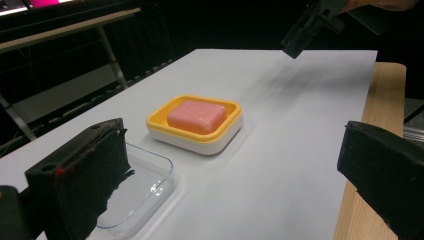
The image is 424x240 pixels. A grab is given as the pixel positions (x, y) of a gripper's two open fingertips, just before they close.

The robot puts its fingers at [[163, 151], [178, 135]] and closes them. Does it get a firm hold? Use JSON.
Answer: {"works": true}

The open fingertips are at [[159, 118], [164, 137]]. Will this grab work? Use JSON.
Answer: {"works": false, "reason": "finger_hits_object"}

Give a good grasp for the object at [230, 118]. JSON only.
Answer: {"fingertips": [[206, 118], [216, 108]]}

